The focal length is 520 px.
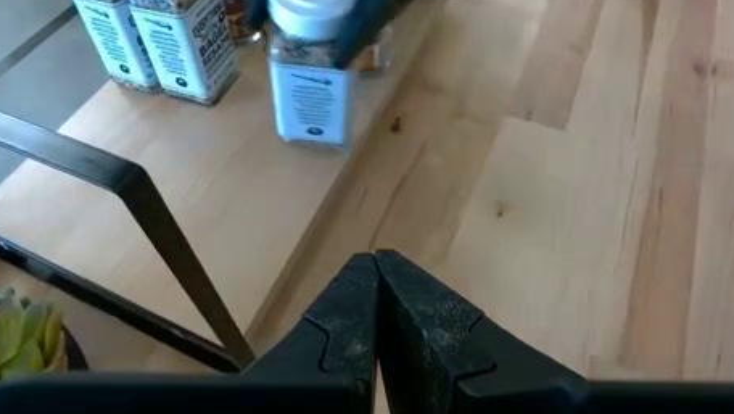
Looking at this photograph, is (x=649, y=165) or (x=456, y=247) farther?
(x=649, y=165)

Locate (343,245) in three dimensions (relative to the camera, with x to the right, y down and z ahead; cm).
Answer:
(-1.5, 2.4, 33.4)

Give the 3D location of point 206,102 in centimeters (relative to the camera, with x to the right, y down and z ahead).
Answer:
(-10.7, -7.0, 33.8)

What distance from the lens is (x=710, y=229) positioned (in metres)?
0.34

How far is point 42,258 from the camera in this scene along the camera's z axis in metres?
0.28

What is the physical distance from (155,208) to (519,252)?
0.24 m

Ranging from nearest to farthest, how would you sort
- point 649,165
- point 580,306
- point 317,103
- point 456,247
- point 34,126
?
point 34,126 → point 317,103 → point 580,306 → point 456,247 → point 649,165

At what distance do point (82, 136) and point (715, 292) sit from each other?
1.310ft

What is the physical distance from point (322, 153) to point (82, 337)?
180 millimetres

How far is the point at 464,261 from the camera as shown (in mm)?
326

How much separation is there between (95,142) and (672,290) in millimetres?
365

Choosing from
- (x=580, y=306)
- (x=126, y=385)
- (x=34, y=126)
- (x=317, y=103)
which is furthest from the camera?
(x=580, y=306)

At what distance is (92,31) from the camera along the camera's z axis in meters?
0.32

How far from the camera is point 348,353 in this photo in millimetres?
65

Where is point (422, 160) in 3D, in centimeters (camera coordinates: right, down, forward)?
(3.9, -3.3, 37.4)

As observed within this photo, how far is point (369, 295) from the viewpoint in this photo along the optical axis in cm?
8.4

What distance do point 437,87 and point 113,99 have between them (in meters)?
0.24

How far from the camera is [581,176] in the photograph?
362 mm

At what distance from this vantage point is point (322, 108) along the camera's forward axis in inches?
10.00

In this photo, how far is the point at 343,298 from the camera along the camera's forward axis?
0.08 m

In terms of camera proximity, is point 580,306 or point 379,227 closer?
point 580,306
